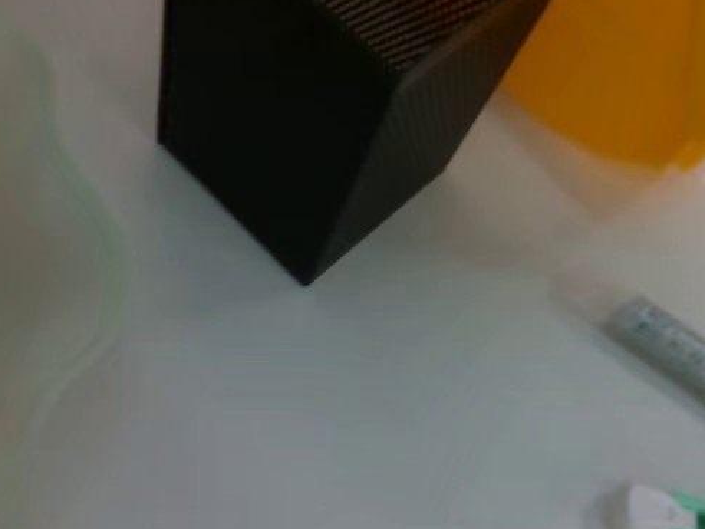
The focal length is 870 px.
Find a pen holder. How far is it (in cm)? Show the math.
Pixel: (353, 7)
Edges: (165, 63), (499, 80)
Apparent span = sqrt((499 - 165)**2 + (80 - 63)**2) = 334 px
True span ~ 9.4 cm
Distance = focal length * true span / apparent span = 870 * 9.4 / 334 = 24.5 cm
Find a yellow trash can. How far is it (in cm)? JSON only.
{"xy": [648, 61], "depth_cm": 25.8}
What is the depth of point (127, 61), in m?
0.299
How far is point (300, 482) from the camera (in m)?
0.242
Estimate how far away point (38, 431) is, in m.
0.233
